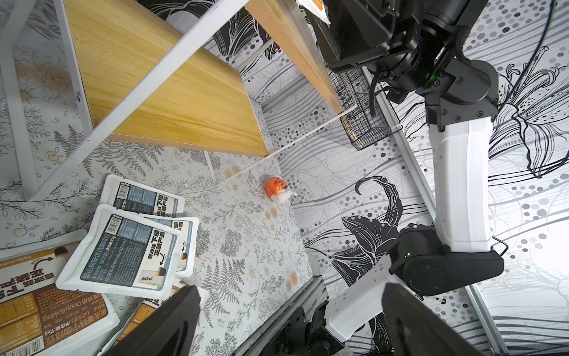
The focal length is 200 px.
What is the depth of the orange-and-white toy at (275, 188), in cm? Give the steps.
True span ≈ 8.9 cm
Opposite edges: (267, 181), (288, 199)
Span in the image = √((288 - 267)² + (199 - 181)²) = 28 px
Distance from the camera = focal length × true span / span in the image = 200 × 8.9 / 28 = 63.6 cm
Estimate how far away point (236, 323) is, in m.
0.41
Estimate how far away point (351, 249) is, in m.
0.76
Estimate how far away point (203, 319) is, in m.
0.35
